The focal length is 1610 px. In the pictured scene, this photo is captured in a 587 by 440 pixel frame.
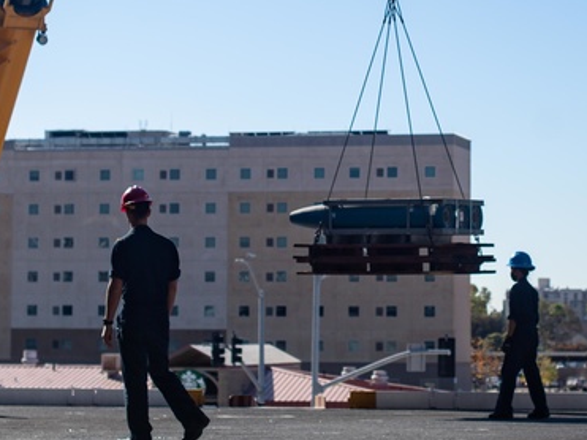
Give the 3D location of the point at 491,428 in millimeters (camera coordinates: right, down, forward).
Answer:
(2027, 2133, 16484)

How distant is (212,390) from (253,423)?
116ft

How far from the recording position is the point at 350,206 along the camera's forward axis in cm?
2044

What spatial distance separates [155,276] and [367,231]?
6940mm

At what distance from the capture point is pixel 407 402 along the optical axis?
23495 millimetres

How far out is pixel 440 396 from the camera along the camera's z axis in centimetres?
2315

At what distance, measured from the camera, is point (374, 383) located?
5337 cm

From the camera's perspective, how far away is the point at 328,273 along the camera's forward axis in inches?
785

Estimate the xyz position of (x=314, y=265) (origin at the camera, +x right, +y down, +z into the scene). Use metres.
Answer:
(0.25, 0.54, 19.47)

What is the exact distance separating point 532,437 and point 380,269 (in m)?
4.68

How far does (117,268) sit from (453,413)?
795 cm

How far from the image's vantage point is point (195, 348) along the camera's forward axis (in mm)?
67910

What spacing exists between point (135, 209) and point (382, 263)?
19.9 feet

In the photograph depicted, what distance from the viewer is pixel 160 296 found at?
1361 cm

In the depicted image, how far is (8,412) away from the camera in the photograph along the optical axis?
67.2 ft

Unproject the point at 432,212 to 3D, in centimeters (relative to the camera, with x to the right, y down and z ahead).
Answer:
(172, -9, 1987)

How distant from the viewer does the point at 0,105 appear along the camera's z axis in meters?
26.8

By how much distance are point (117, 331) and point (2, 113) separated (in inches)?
553
